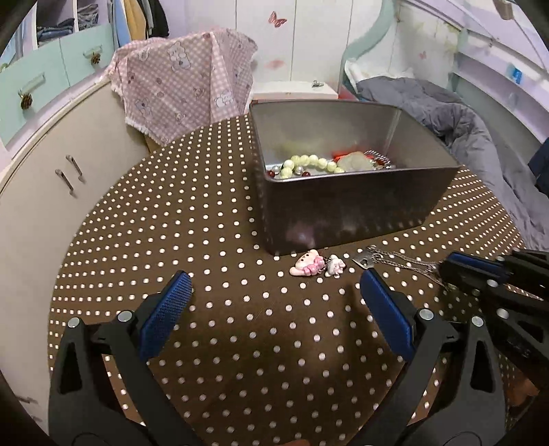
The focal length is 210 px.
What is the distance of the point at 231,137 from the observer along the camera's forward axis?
0.236 meters

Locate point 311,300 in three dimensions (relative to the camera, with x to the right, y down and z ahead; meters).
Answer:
(0.022, 0.055, 0.122)

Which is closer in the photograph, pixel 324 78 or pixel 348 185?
pixel 348 185

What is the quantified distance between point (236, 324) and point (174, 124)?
946 millimetres

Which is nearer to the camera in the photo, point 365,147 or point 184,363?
point 184,363

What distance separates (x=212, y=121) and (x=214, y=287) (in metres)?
0.801

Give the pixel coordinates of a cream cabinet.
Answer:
(51, 178)

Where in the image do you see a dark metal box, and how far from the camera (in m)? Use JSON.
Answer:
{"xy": [346, 202], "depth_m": 0.110}

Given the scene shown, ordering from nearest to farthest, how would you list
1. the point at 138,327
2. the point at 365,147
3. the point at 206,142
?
1. the point at 138,327
2. the point at 365,147
3. the point at 206,142

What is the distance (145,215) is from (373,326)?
19.6 centimetres

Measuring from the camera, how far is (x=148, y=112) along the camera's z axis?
0.761m

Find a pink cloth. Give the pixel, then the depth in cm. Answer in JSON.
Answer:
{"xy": [182, 86], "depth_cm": 69.8}

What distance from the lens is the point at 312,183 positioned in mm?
94

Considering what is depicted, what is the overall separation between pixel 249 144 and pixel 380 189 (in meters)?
0.160

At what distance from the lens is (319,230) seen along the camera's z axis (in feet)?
0.413

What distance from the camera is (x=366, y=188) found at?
0.103 m

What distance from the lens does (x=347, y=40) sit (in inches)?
43.36

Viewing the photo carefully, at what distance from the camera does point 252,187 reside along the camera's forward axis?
0.602ft

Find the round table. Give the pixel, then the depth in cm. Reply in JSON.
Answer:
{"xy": [172, 241], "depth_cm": 14.7}

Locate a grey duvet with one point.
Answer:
(463,130)

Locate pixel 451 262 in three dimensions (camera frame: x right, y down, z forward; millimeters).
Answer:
(127, 37, 111)

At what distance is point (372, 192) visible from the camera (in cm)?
10.7
